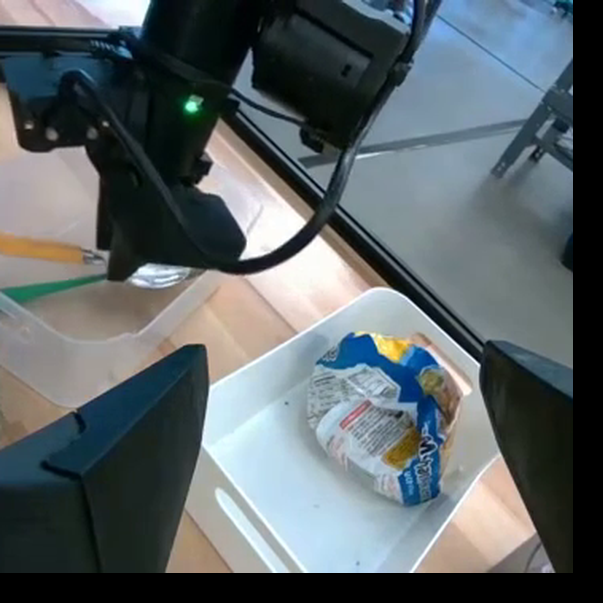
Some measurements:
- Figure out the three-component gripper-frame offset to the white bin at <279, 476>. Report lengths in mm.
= left 30 / down 180 / forward 175
